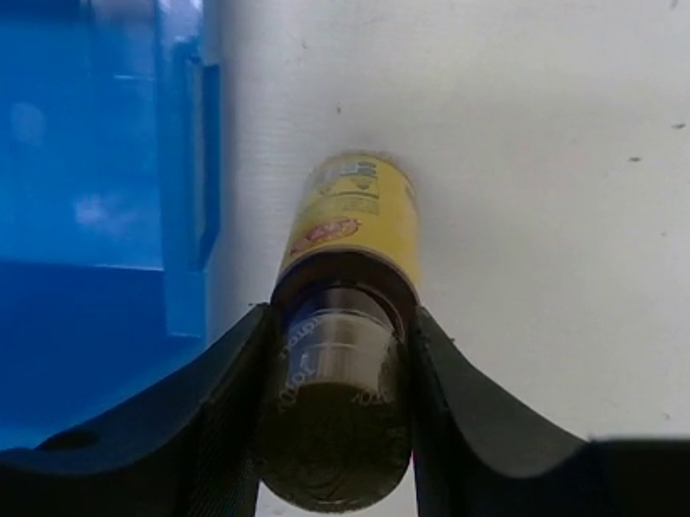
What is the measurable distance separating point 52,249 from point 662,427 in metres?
0.30

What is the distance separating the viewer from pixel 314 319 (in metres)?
0.13

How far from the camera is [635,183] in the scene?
0.28 m

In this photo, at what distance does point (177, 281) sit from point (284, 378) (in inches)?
5.72

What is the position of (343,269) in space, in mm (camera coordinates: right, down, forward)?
(0, 2, 145)

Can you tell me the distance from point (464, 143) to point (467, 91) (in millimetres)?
21

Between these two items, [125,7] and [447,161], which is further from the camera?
[447,161]

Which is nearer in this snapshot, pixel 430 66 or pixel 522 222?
pixel 430 66

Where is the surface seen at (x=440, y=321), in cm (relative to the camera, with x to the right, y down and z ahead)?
(4.5, 2.9, 30.6)

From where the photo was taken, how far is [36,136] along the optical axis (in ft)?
0.88

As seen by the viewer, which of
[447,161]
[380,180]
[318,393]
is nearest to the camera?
[318,393]

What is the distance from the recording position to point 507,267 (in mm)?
294

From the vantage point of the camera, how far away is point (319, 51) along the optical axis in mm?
257

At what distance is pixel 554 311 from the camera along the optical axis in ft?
0.99

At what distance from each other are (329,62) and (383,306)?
0.487ft

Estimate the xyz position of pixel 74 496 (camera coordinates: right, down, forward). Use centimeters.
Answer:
(-1.3, 1.2, 3.3)

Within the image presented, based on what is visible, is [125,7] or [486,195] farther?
[486,195]

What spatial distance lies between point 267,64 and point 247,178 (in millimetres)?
48

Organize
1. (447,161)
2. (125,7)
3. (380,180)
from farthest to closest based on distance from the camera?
(447,161), (125,7), (380,180)

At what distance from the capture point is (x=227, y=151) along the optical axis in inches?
10.78

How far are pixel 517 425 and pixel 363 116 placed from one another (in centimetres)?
20.3

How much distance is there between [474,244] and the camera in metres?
0.29

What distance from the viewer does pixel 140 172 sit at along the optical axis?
0.901 feet
